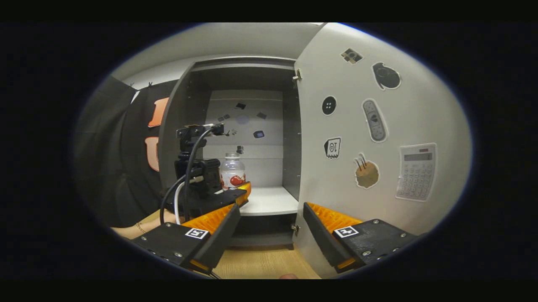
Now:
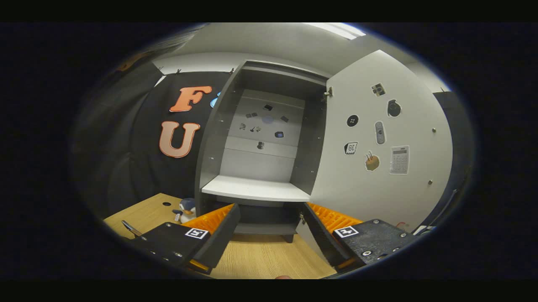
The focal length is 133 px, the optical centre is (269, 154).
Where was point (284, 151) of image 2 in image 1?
[268, 152]
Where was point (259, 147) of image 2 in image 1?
[238, 151]
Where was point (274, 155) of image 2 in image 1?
[257, 158]
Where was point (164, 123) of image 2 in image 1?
[146, 140]
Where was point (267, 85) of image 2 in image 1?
[232, 82]
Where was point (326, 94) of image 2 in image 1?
[295, 78]
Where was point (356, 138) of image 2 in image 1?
[337, 131]
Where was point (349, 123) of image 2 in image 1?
[325, 110]
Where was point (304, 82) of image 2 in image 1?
[270, 69]
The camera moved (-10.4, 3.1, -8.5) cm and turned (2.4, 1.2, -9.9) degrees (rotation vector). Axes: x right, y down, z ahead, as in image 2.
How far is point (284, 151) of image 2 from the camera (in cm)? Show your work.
Same point in image 1: (268, 152)
Lens distortion: small
Without the rotation = (268, 152) rotated by (-2.4, -1.2, 9.9) degrees = (265, 157)
Shift in x = 265 - 284 = -19 px
Pixels from centre = 265 - 269 = -4 px
Depth = (focal length * move right - pixels from centre * move ahead) / shift = (133 * (-10.4) - (-4) * (-8.5)) / (-19) = (-1383.2 - 34) / (-19) = -1417.2 / (-19) = 74.6 cm
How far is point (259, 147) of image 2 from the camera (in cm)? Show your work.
Same point in image 1: (238, 151)
Lens distortion: small
Without the rotation = (238, 151) rotated by (-2.4, -1.2, 9.9) degrees = (236, 151)
Shift in x = 236 - 259 = -23 px
Pixels from centre = 236 - 269 = -33 px
Depth = (focal length * move right - pixels from centre * move ahead) / shift = (133 * (-10.4) - (-33) * (-8.5)) / (-23) = (-1383.2 - 280.5) / (-23) = -1663.7 / (-23) = 72.3 cm
